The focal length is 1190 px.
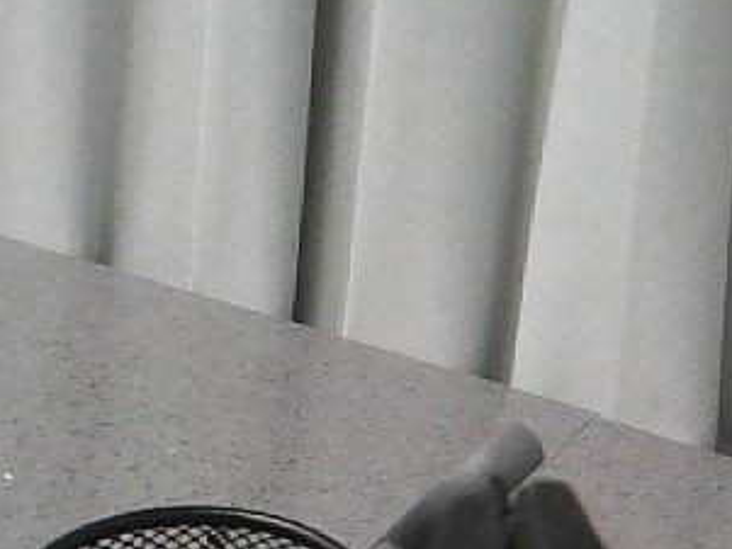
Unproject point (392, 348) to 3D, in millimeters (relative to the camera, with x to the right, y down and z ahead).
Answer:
(18, 48, 781)

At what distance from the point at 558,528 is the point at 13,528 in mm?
458

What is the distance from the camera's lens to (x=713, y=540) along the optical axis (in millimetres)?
575

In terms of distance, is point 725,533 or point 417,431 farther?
point 417,431

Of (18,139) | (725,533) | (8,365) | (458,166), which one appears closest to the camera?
(725,533)

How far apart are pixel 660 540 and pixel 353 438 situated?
170mm

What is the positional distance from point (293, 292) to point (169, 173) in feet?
0.410

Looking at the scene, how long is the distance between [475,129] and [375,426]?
0.645 feet

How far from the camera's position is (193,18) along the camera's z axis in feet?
2.689

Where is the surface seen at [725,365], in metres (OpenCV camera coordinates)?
(0.224, 0.057, 0.723)

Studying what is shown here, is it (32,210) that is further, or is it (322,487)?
(32,210)

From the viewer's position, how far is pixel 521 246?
76.0cm

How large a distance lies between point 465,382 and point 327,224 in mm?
149

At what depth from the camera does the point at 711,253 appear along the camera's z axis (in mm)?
679

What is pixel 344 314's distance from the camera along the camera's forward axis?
2.618 feet

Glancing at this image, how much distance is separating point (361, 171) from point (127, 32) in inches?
8.64

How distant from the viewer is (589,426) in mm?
690

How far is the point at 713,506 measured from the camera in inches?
23.98

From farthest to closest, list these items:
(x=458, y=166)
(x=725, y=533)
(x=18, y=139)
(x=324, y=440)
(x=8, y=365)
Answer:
(x=18, y=139) > (x=458, y=166) > (x=8, y=365) > (x=324, y=440) > (x=725, y=533)

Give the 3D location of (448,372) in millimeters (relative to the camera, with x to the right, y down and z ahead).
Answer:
(52, 62, 749)

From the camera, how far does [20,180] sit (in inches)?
34.95

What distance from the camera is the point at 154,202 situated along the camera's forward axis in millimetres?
867

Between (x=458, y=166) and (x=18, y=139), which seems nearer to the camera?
(x=458, y=166)
